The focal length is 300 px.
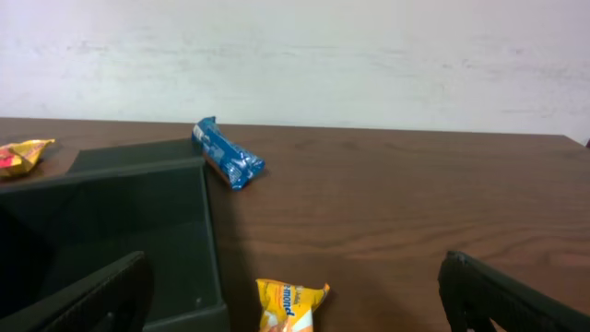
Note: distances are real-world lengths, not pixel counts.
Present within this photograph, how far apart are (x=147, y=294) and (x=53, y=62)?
0.679 meters

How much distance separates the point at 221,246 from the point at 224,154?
0.155 meters

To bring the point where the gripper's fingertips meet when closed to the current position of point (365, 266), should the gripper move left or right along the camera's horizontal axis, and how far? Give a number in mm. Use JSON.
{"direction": "right", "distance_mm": 76}

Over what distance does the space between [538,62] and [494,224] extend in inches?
14.48

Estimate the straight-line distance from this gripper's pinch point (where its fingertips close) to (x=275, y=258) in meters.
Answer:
0.230

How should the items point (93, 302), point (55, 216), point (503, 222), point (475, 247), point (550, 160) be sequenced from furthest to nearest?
point (550, 160) > point (503, 222) > point (475, 247) > point (55, 216) > point (93, 302)

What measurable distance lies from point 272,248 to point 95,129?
1.566ft

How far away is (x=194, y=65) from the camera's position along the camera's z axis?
0.565 m

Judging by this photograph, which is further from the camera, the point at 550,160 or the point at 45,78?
the point at 45,78

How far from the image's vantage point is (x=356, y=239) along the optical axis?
341 mm

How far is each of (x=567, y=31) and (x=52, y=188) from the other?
77.9 centimetres

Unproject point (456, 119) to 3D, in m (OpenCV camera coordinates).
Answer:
(0.330, -0.091, 0.598)

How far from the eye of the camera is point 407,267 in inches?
12.09

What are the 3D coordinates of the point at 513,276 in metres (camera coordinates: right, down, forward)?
(0.223, 0.112, 0.299)

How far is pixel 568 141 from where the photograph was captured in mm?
575

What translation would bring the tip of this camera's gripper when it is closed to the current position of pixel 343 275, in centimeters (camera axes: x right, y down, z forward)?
(5.1, 7.5, 20.3)

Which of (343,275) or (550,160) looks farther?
(550,160)

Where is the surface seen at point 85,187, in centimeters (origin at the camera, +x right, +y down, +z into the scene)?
(-20.4, 2.3, 29.2)

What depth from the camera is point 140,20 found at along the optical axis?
530 mm

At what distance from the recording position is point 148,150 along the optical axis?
1.677 feet

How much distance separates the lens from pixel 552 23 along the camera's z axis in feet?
1.655

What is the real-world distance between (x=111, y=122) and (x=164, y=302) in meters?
0.484

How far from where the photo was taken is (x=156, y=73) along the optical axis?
0.576 m

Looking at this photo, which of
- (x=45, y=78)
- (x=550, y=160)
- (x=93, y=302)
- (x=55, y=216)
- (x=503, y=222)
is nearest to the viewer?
(x=93, y=302)

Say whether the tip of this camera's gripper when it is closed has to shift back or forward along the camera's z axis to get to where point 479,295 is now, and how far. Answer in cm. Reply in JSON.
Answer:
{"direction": "back", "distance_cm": 2.1}

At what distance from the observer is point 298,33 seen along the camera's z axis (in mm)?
529
